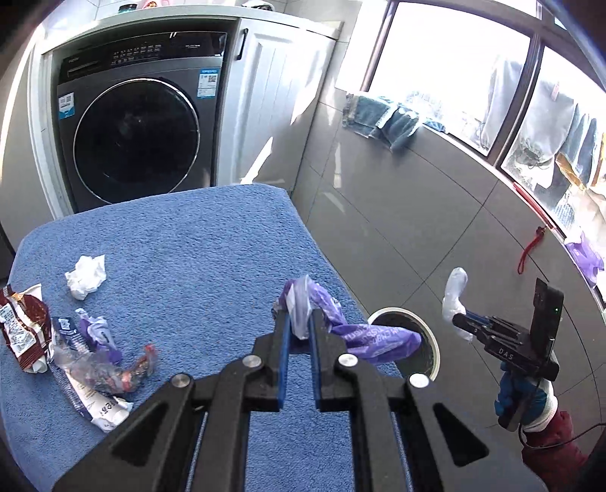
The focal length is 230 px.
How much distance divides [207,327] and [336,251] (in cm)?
80.1

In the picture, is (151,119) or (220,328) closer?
(220,328)

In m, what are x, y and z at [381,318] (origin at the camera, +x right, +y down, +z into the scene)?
(0.222, 0.172, 0.588)

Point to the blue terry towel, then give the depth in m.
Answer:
[197, 242], 0.323 m

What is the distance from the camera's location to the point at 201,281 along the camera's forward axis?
0.281m

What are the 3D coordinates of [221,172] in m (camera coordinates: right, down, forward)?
(-0.326, -0.346, 0.896)

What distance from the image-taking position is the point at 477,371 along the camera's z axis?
496 mm

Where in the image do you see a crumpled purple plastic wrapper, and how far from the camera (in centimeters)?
[382, 342], 12.5 centimeters

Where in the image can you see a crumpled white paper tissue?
(85, 274)

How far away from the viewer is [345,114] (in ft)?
2.397

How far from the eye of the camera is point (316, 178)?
99.4 cm

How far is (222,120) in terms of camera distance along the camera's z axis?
0.720m

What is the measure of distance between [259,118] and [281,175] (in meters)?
0.329

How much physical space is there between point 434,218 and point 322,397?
648mm

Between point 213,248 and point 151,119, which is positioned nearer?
point 213,248

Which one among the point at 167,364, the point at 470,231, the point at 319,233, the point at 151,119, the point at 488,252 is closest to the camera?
the point at 167,364

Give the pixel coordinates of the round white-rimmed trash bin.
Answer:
(424, 341)

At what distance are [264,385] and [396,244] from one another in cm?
72.9

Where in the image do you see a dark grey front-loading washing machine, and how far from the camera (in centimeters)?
[132,125], 51.4 centimeters

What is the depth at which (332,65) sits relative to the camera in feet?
2.324

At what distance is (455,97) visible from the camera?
50.3 centimetres

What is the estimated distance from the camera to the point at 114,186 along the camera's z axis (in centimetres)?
61.6

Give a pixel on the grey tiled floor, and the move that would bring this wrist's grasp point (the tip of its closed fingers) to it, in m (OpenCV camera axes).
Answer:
(435, 227), offset (0.386, -0.113, 0.446)
